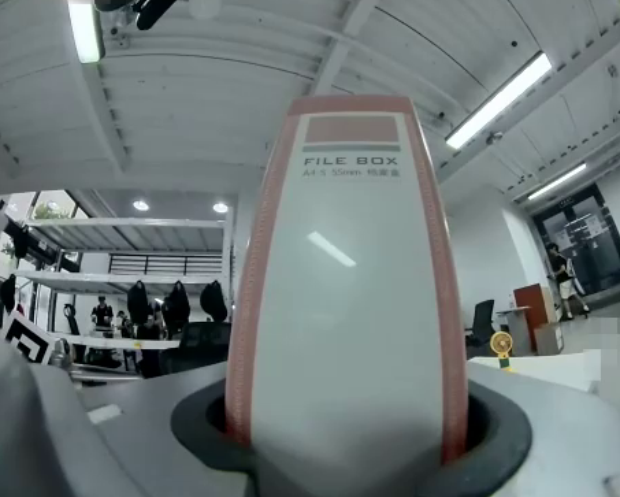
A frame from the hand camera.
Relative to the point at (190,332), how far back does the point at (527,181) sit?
Approx. 1.47 metres
